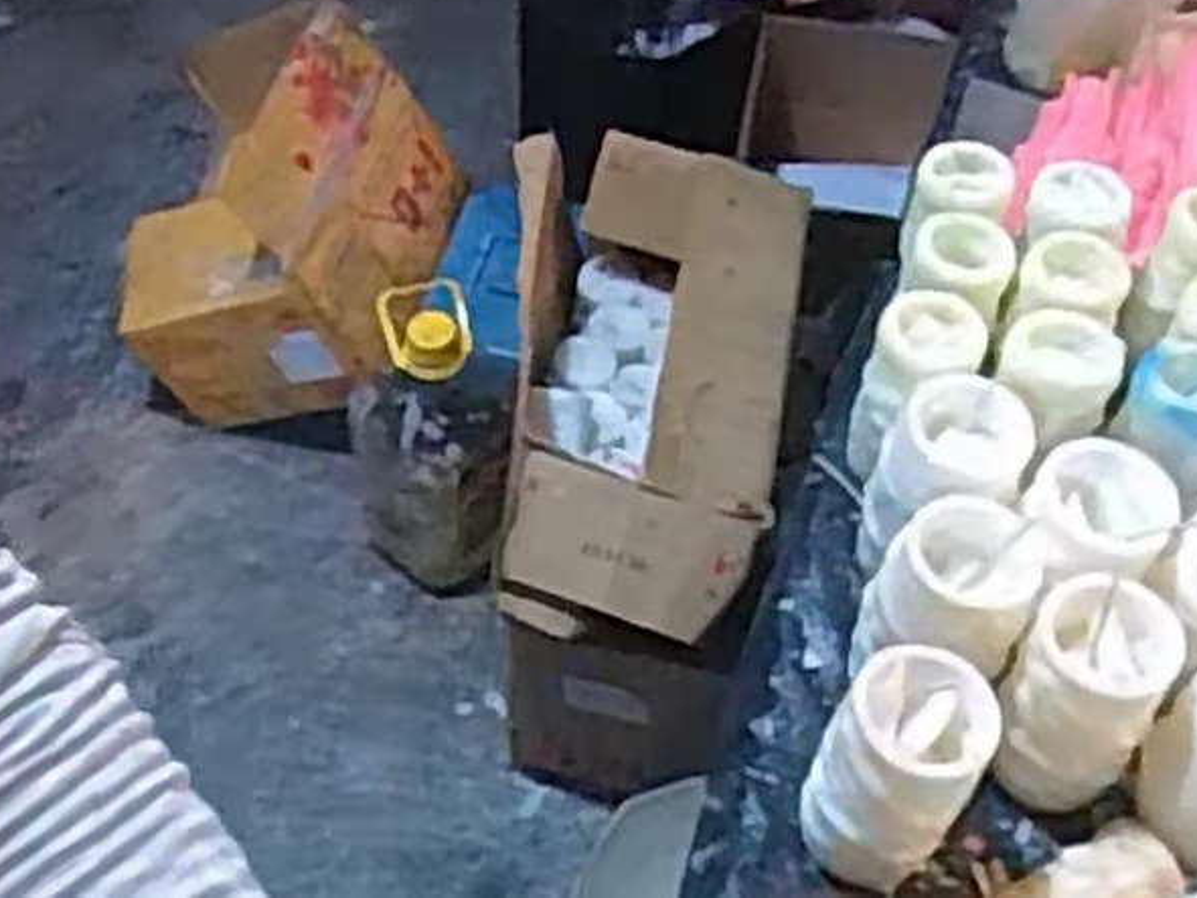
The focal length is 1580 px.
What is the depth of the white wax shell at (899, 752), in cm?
66.7
